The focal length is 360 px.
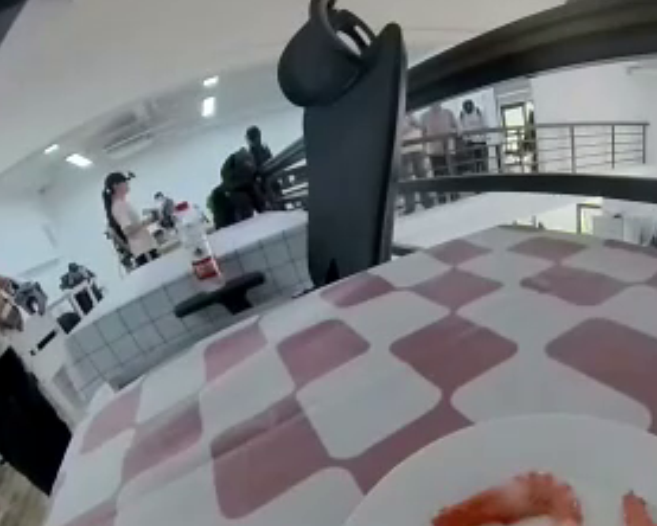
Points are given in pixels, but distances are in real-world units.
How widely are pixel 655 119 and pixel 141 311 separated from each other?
7547mm

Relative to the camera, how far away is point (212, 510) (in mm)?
157

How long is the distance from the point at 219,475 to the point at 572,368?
0.21m

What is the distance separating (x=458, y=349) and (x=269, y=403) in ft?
0.44

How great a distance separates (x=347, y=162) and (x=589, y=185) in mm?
389

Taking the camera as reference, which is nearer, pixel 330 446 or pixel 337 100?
pixel 330 446

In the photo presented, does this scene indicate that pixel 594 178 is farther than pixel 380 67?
No

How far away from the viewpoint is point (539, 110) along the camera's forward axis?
16.206 ft

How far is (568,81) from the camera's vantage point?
4.79 m

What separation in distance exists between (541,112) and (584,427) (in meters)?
6.16

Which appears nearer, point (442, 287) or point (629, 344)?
point (629, 344)

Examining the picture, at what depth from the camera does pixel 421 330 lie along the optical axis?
0.26 meters

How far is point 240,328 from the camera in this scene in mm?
403

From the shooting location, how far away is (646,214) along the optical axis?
5.42 m

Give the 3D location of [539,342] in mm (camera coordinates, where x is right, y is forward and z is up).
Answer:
(130, 195, -43)

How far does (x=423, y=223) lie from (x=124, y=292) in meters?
4.02

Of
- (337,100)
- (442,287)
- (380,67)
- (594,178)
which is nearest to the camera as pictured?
(442,287)

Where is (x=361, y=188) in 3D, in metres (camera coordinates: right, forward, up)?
(0.049, 0.591, 0.117)

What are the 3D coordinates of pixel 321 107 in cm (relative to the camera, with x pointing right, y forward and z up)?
(-2.4, 80.4, 32.7)

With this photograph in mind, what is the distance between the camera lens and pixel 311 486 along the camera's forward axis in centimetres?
14.9

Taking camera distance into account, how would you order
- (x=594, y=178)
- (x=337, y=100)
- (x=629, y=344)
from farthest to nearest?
(x=337, y=100) > (x=594, y=178) > (x=629, y=344)

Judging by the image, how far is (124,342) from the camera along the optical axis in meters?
0.96

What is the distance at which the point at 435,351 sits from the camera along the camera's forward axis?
0.23m
